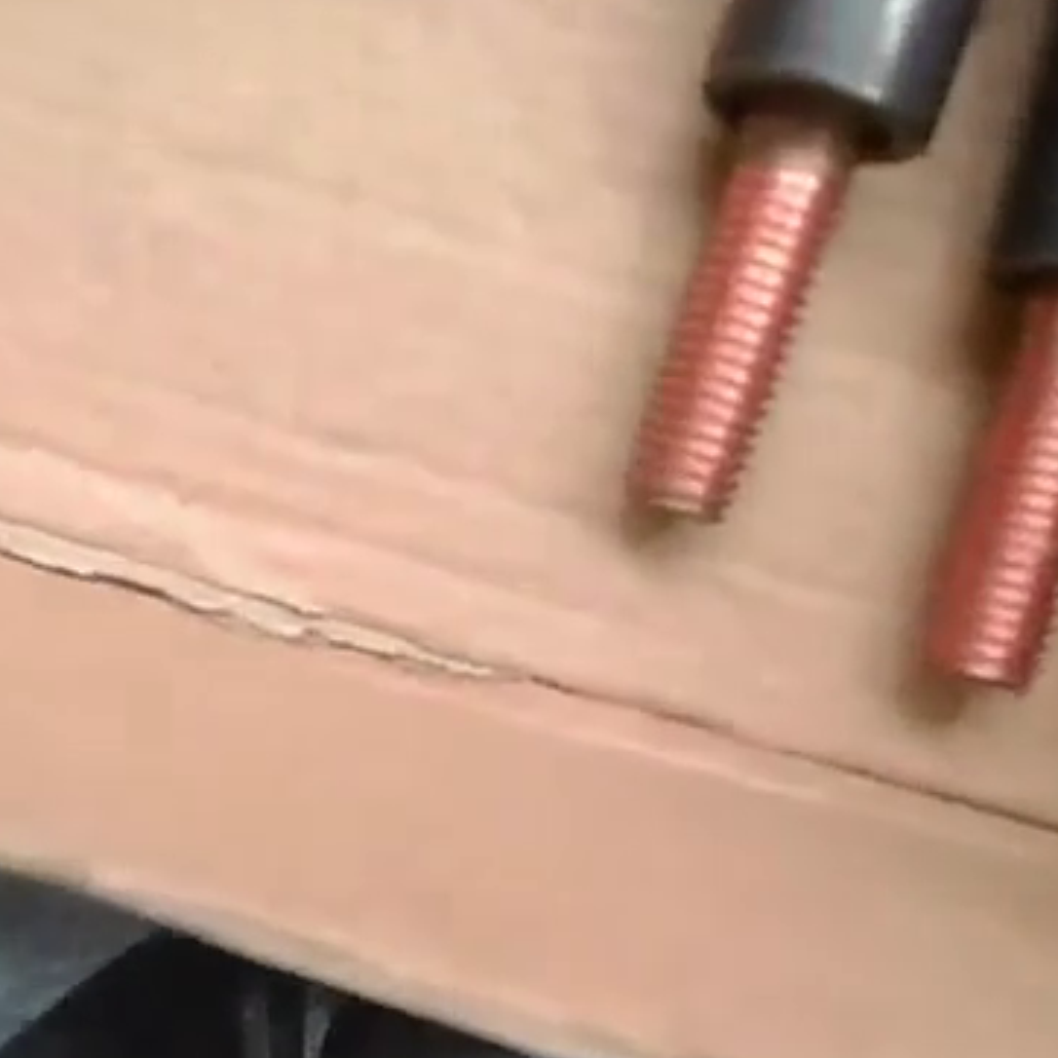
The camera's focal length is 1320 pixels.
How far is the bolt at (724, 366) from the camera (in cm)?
9.7
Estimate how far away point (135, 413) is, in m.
0.11
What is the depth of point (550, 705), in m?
0.12
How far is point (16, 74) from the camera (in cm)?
11.2
